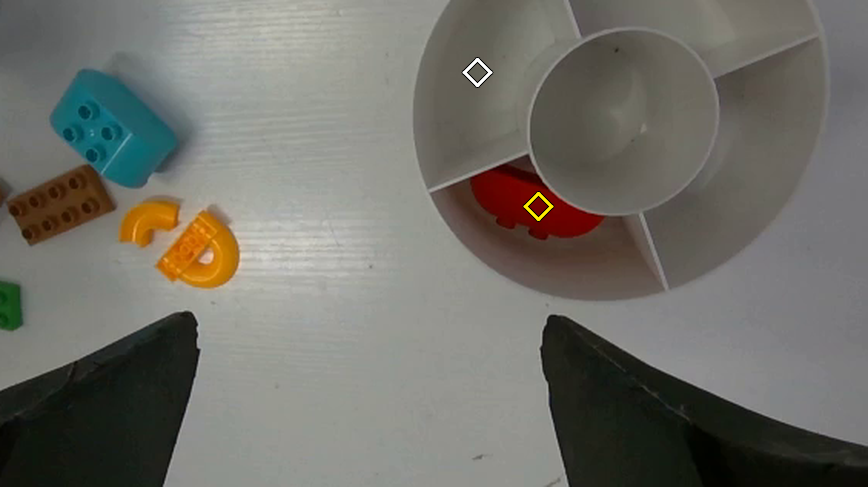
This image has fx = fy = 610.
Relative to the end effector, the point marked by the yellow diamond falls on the right.
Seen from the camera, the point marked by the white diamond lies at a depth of 29.3 cm.
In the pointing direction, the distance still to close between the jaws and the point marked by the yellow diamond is 10.9 cm.
